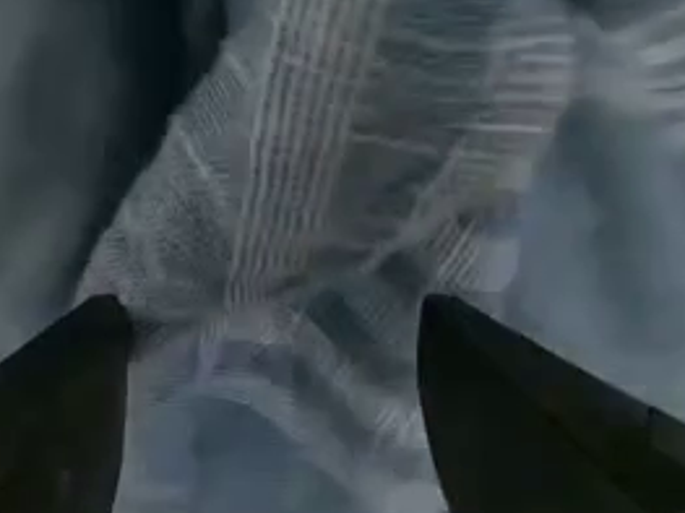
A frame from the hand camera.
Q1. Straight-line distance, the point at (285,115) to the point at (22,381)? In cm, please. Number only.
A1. 4.8

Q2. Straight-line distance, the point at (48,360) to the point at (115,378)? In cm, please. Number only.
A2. 1.2

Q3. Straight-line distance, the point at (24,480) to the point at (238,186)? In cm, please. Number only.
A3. 5.5

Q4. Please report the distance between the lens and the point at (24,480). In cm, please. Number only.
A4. 6.1

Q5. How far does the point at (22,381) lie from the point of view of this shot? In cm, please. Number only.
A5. 7.4

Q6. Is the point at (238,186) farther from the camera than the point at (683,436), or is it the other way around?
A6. point at (238,186)

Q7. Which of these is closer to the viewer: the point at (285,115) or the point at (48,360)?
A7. point at (48,360)

